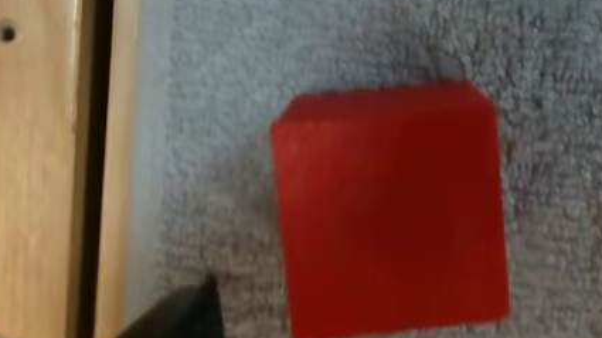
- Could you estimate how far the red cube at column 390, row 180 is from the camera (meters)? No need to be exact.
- About 0.15m from the camera.
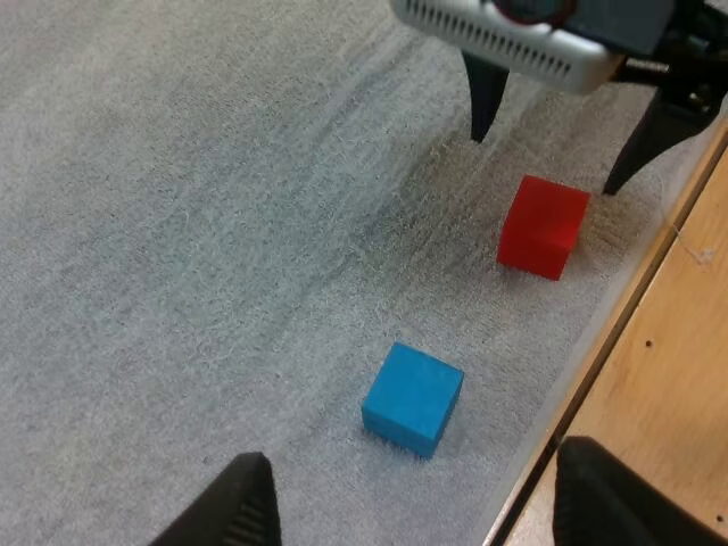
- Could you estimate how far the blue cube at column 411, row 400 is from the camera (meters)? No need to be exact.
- About 0.34m from the camera.
